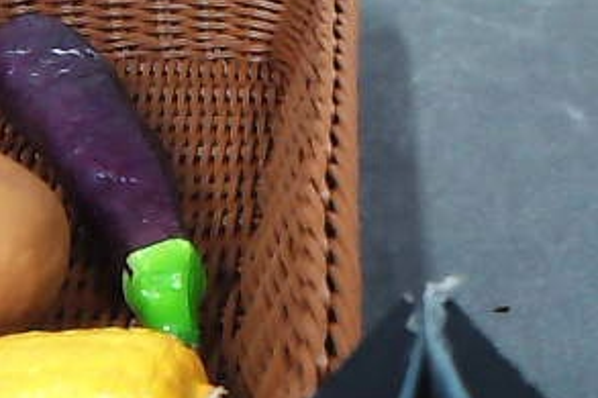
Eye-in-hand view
**Would the right arm have the shorter reach to the eggplant, if arms stood at the photo's left and right edges?**
No

**Swinging the camera left or right would put the eggplant farther from the centre of view. Which is it?**
Right

